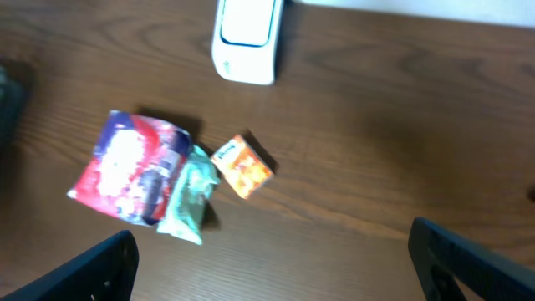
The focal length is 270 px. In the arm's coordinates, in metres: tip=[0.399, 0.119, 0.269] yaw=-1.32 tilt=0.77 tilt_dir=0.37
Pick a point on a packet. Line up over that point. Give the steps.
Packet: pixel (125, 184)
Spot straight below the gripper: (289, 244)
Error right in the picture ≈ -0.198 m
Error up in the picture ≈ 0.069 m
Picture right, in the arm's axes = (cos(yaw), sin(yaw)) = (cos(-1.32), sin(-1.32)) = (0.248, -0.969)
Picture up, in the arm's axes = (-sin(yaw), cos(yaw)) = (0.969, 0.248)
Move = error right * picture right + error up * picture up = -0.198 * (0.248, -0.969) + 0.069 * (0.969, 0.248) = (0.018, 0.209) m
New position = tip + move = (0.399, 0.119) + (0.018, 0.209) = (0.417, 0.328) m
Length of the move = sqrt(0.018^2 + 0.209^2) = 0.210 m
Lined up before the move (within 0.02 m)? 0.210 >= 0.02, so no
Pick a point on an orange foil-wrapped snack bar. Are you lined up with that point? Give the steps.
Orange foil-wrapped snack bar: pixel (246, 171)
Spot straight below the gripper: (289, 244)
Error right in the picture ≈ -0.053 m
Error up in the picture ≈ 0.091 m
Picture right, in the arm's axes = (cos(yaw), sin(yaw)) = (cos(-1.32), sin(-1.32)) = (0.248, -0.969)
Picture up, in the arm's axes = (-sin(yaw), cos(yaw)) = (0.969, 0.248)
Move = error right * picture right + error up * picture up = -0.053 * (0.248, -0.969) + 0.091 * (0.969, 0.248) = (0.075, 0.074) m
New position = tip + move = (0.399, 0.119) + (0.075, 0.074) = (0.474, 0.193) m
Length of the move = sqrt(0.075^2 + 0.074^2) = 0.105 m
Lined up (within 0.02 m)? 0.105 >= 0.02, so no
